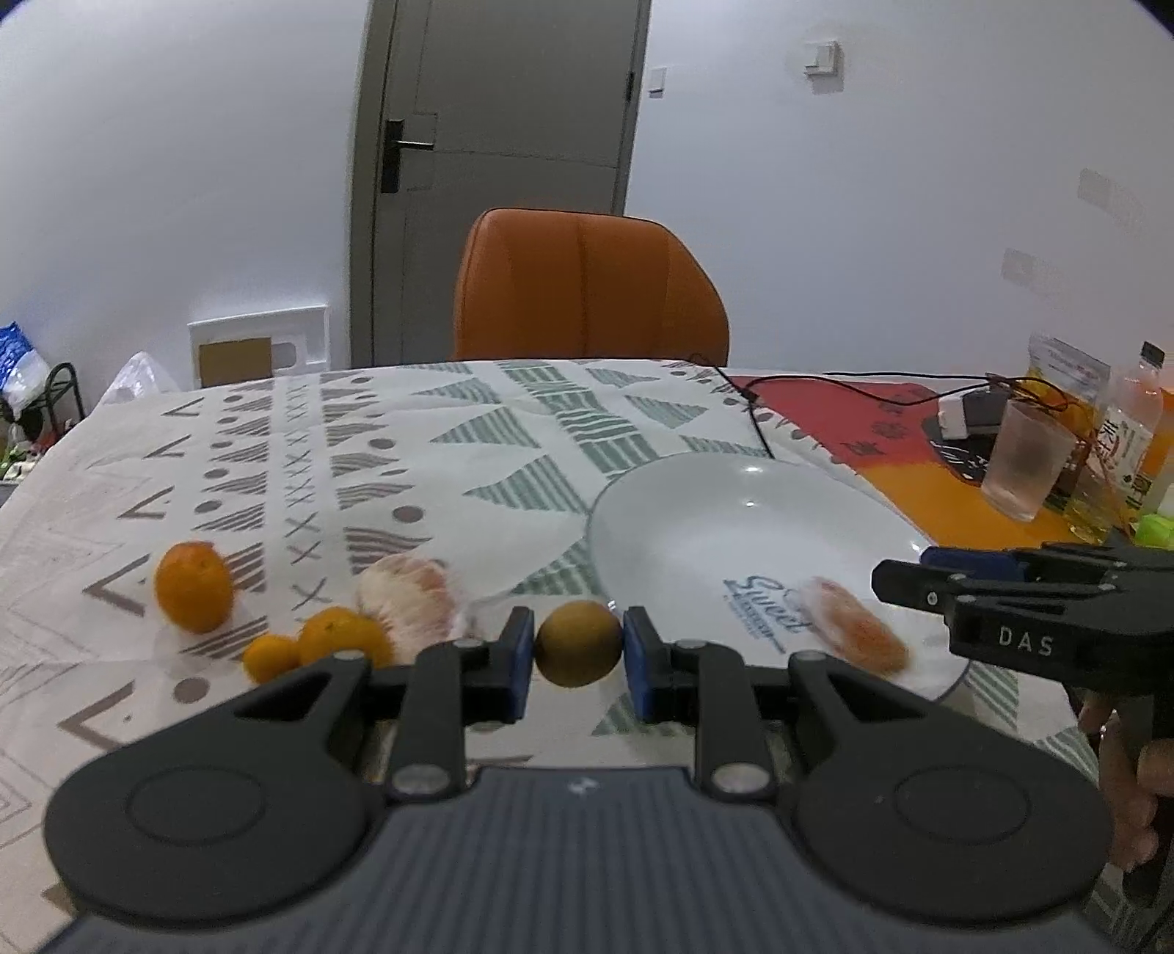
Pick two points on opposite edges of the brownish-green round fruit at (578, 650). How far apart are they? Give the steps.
True size ≈ 2.2 cm
Endpoints: (578, 601), (578, 686)
Size in pixels = 686 − 601 = 85 px
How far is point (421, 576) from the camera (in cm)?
24.1
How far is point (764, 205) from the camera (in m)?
1.11
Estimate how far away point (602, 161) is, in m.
1.56
